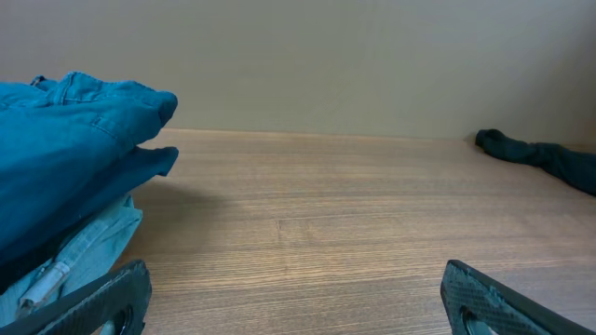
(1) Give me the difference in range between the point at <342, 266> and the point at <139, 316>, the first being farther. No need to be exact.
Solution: 24 cm
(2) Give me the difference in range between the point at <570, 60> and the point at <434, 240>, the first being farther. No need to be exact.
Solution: 27 cm
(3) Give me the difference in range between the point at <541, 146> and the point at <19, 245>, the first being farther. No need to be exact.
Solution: 47 cm
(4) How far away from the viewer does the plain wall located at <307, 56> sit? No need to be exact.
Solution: 56 cm
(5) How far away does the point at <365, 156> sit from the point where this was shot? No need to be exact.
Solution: 58 cm
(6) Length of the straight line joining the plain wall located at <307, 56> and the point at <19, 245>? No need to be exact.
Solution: 49 cm
